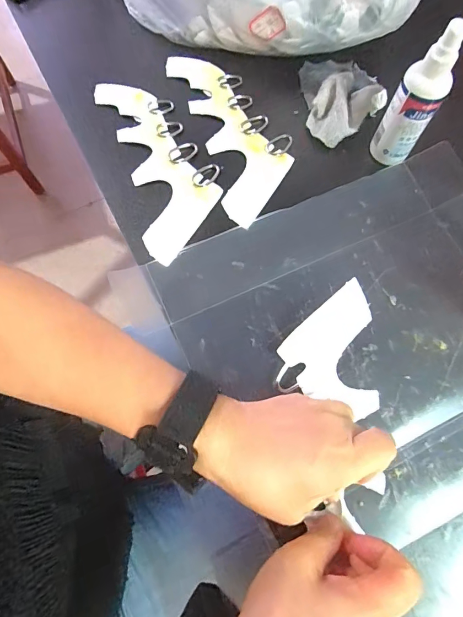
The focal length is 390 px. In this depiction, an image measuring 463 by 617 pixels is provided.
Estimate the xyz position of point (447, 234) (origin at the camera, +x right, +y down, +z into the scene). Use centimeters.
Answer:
(20.4, -7.0, 36.1)

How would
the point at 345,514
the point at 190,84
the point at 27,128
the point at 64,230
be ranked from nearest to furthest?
the point at 345,514, the point at 190,84, the point at 64,230, the point at 27,128

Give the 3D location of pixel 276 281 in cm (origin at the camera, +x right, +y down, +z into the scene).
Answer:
(4.1, -2.4, 34.7)

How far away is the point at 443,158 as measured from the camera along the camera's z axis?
372 mm

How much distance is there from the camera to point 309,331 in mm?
314

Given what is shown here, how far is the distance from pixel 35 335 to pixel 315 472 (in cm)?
17.4

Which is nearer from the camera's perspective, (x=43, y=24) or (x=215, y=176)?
(x=215, y=176)

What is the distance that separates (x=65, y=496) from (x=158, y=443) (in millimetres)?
173

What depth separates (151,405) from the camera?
22.2 cm

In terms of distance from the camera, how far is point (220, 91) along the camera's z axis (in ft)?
1.360

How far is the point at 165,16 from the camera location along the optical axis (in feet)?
1.406

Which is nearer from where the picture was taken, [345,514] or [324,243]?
[345,514]

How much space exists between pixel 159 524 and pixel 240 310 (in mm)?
256

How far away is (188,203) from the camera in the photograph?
367 millimetres

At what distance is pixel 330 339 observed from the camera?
0.315m

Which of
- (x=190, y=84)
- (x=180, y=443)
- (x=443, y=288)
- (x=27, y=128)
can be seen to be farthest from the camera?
(x=27, y=128)

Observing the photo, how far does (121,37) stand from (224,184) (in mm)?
239

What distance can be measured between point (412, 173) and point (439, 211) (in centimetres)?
4.6

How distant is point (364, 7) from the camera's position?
358 millimetres

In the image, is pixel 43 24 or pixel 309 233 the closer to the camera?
pixel 309 233

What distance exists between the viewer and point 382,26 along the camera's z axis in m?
0.380

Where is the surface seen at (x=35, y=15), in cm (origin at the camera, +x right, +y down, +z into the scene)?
(-23.7, -35.3, 45.6)

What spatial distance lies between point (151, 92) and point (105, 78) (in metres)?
0.051
